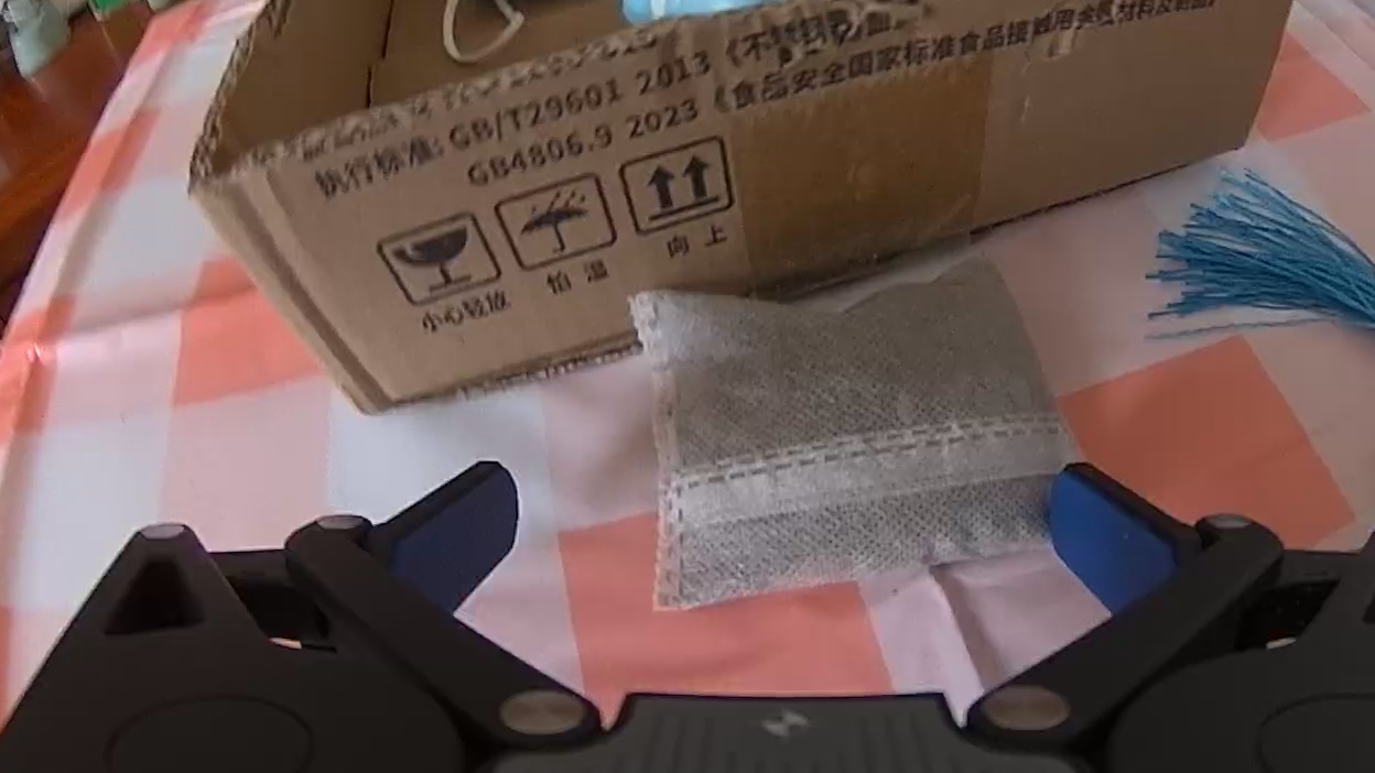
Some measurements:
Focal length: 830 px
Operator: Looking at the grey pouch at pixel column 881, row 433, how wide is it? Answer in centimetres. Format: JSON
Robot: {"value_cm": 7.5}
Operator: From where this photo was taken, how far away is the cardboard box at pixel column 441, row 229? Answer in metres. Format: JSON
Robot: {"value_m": 0.140}
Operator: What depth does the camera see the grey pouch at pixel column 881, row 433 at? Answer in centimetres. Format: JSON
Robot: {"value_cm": 14.7}
